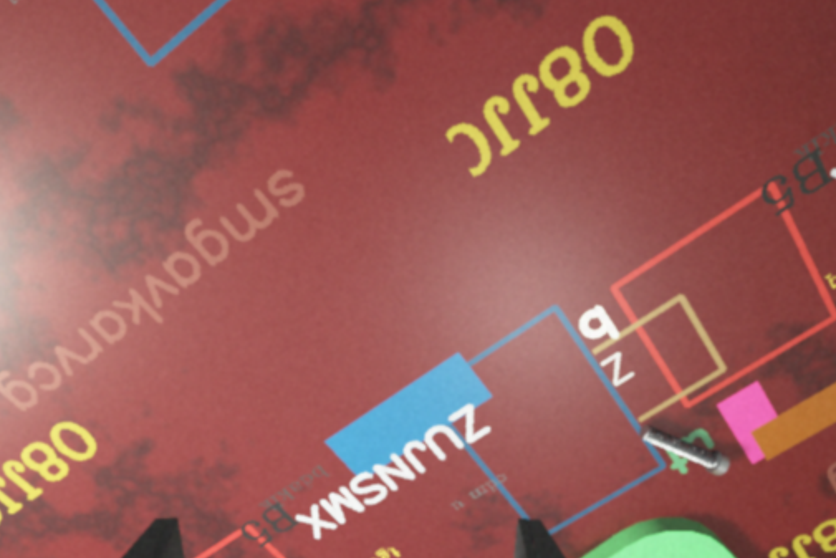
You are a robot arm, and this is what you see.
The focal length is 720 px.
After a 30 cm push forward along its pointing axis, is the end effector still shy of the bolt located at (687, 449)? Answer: Nope.
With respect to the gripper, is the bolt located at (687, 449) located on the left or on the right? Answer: right
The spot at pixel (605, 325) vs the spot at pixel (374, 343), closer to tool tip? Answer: spot at pixel (374, 343)
